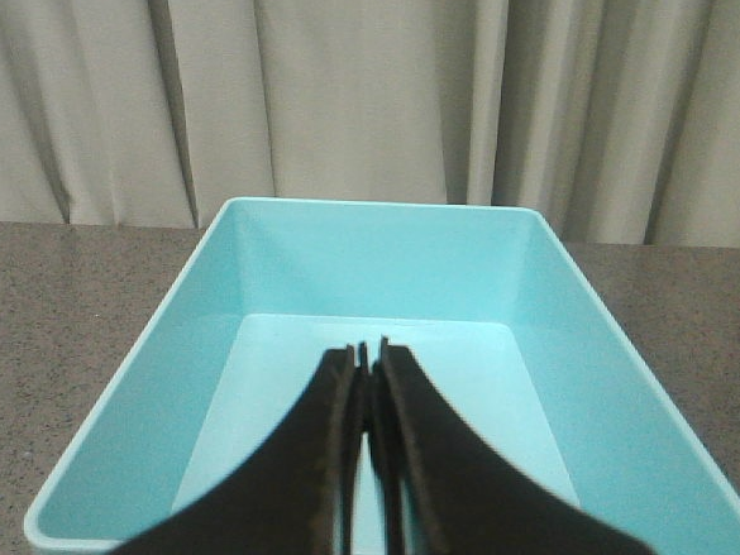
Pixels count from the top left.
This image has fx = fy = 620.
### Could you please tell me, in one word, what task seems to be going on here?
Unclear

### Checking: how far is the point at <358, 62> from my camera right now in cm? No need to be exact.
61 centimeters

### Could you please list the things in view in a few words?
Blue bin, curtain, speckled surface, gripper fingers

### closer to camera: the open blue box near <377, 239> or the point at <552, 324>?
The point at <552, 324>

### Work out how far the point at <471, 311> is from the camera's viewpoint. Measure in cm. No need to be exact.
52 centimeters

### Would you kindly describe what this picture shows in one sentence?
Dark gripper fingers point toward an empty, open light blue bin on a speckled brownish surface, with a pale curtain behind it.

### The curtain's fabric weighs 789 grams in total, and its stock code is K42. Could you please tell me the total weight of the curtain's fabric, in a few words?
789 grams

